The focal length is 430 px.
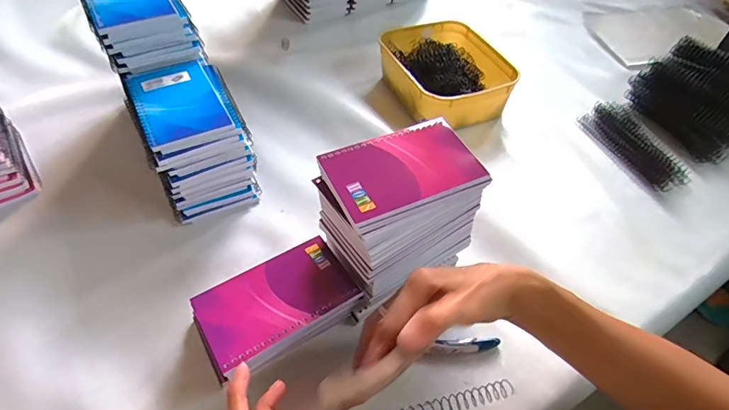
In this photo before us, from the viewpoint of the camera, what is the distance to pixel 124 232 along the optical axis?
0.498 metres

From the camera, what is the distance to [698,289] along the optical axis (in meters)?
0.459

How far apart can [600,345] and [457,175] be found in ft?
0.584

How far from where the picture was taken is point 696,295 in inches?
17.91

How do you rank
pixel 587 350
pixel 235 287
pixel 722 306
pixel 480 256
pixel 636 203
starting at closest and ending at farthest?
pixel 587 350 → pixel 235 287 → pixel 480 256 → pixel 636 203 → pixel 722 306

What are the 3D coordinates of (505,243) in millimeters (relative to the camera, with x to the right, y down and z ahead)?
(160, 44, 482)

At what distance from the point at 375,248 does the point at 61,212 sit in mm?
394

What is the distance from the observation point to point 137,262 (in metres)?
0.471

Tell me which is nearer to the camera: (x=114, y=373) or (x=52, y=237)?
(x=114, y=373)

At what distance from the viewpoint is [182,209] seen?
1.637ft

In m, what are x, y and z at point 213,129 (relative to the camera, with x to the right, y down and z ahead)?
(-0.152, -0.076, 0.446)

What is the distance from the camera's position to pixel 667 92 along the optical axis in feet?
2.046

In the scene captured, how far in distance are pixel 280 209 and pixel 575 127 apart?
45.4cm

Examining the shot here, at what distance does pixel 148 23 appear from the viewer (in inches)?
18.84

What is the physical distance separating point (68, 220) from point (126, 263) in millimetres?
101

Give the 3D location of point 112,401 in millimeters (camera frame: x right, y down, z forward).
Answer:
(-214, 168, 377)

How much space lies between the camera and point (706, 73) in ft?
2.007

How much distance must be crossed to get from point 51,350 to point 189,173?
204 millimetres

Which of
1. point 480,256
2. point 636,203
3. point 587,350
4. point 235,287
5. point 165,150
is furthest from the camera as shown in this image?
point 636,203

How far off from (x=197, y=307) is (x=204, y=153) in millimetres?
164

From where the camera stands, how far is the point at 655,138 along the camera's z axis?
23.58 inches

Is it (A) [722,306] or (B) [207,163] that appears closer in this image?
(B) [207,163]

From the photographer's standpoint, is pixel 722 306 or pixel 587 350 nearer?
pixel 587 350
